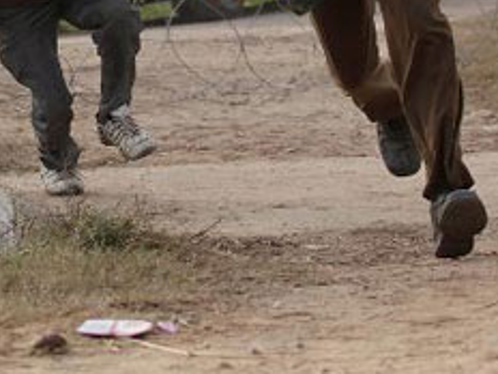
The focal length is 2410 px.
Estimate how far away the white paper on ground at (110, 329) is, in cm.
629.7
